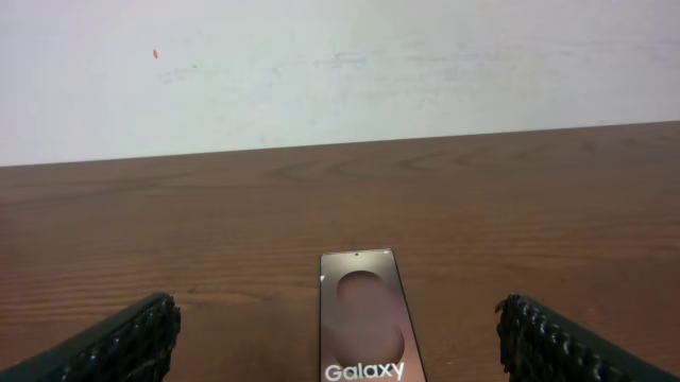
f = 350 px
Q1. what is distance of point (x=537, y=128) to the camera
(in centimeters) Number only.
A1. 66.9

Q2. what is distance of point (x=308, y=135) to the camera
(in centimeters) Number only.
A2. 61.0

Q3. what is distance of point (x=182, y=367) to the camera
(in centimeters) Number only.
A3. 26.1

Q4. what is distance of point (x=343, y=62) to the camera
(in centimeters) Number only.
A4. 55.6

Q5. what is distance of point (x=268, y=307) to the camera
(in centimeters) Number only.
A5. 30.9

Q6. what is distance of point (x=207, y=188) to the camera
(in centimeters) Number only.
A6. 49.6

